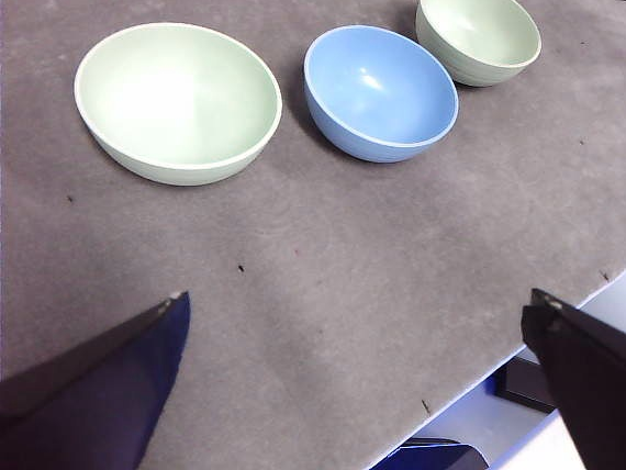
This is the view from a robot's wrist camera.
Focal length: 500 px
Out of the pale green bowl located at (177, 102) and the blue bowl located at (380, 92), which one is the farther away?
The blue bowl.

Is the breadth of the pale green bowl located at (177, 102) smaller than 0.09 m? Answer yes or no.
No.

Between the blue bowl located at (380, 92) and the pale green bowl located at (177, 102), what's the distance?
Around 0.184 m.

